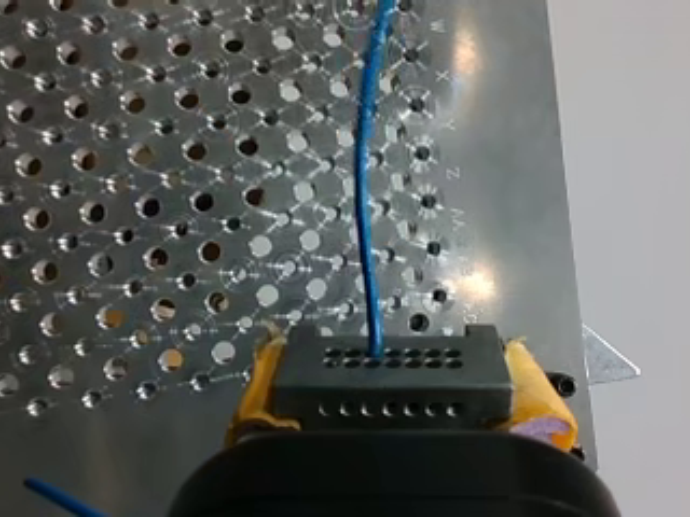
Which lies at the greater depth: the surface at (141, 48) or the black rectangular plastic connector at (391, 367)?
The surface at (141, 48).
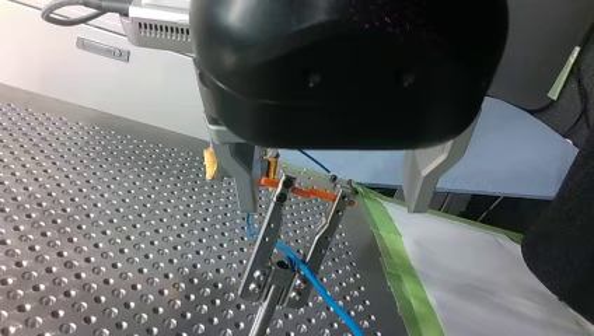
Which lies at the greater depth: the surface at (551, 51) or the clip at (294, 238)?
The surface at (551, 51).
